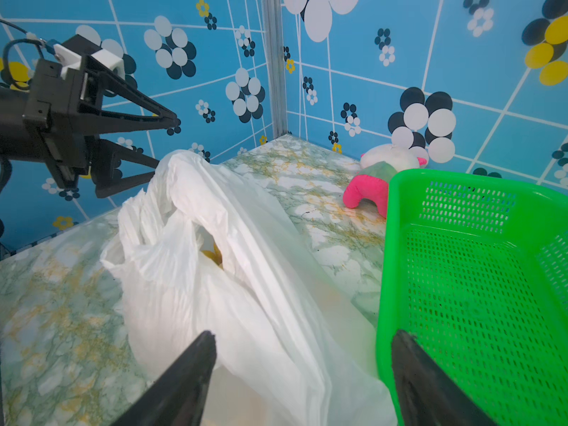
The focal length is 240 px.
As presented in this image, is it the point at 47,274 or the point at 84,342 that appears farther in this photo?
the point at 47,274

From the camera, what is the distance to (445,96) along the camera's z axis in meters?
0.459

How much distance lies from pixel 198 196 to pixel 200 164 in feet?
0.119

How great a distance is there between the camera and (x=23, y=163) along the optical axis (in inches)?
19.17

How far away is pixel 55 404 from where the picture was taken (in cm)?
28.4

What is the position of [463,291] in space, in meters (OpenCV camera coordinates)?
(0.258, 0.106, 0.325)

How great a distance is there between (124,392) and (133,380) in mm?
11

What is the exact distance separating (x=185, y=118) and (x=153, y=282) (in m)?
0.584

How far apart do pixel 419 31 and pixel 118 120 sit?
54.0 cm

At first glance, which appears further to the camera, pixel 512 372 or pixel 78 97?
pixel 512 372

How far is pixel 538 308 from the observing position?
0.975ft

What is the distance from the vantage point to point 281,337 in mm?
139

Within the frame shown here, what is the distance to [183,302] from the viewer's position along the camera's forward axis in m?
0.151

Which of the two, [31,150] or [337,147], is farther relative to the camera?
[337,147]

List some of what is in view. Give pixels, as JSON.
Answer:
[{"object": "empty green mesh basket", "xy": [496, 295]}]

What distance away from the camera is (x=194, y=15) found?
55.7 centimetres

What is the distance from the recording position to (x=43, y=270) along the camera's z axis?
430mm

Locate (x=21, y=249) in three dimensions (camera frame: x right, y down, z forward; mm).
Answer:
(-514, 65, 515)
